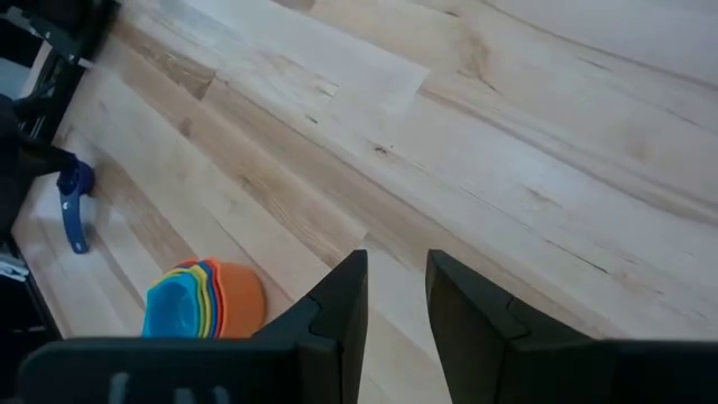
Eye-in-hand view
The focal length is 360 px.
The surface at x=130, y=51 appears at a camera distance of 0.505 m.
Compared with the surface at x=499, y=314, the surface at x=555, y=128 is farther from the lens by 0.168 m.
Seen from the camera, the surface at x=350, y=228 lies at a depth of 0.296 m.
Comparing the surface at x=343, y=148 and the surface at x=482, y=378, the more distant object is the surface at x=343, y=148.
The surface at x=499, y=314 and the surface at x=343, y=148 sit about 0.256 m from each other.
